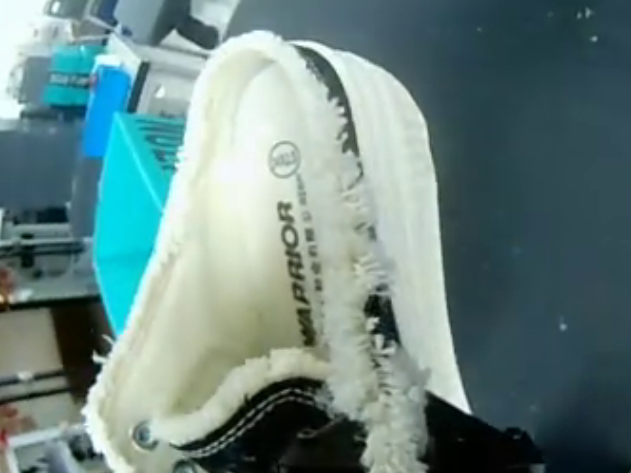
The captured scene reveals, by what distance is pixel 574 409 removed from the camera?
23.4 cm

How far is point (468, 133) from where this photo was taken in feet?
0.994

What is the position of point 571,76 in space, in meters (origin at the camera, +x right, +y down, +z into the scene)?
(0.181, -0.123, 0.236)

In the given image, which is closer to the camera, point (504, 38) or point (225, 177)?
point (225, 177)

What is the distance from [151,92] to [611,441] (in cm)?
142.8

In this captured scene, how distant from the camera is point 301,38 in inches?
18.40

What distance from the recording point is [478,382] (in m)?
0.297

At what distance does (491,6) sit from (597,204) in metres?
0.194

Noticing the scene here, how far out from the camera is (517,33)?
0.266 meters

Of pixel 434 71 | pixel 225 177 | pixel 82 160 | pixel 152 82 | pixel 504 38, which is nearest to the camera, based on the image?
pixel 225 177

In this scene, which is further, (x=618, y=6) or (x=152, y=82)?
(x=152, y=82)

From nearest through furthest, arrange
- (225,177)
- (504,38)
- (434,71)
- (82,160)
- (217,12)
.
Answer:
(225,177), (504,38), (434,71), (82,160), (217,12)

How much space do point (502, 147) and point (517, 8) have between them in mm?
126

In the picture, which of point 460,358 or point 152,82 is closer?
point 460,358

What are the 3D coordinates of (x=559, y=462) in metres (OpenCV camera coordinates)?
(0.184, 0.183, 0.238)

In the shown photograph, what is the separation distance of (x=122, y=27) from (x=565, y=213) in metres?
1.804

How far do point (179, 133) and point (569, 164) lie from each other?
0.516 meters

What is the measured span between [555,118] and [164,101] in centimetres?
129.6

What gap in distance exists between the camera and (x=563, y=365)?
244mm

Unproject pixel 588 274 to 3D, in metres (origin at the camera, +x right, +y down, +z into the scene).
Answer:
(0.188, 0.026, 0.232)

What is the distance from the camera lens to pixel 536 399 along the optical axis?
10.15 inches

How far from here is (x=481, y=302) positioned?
296 millimetres

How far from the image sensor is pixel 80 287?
10.167ft
